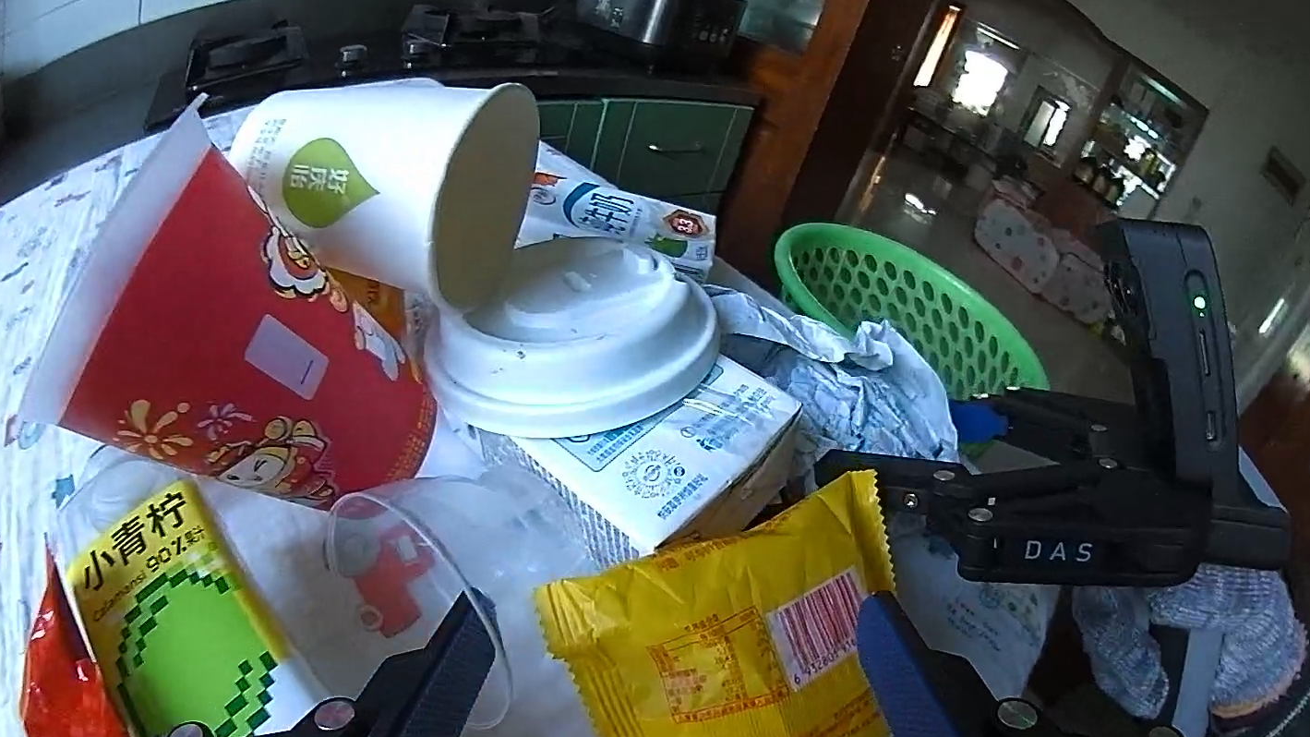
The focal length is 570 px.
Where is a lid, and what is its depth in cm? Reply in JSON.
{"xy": [594, 337], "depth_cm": 14.7}
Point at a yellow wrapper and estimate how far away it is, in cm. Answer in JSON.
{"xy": [717, 675], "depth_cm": 12.1}
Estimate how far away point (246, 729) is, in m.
0.08
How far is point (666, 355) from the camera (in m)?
0.15
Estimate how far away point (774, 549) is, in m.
0.14
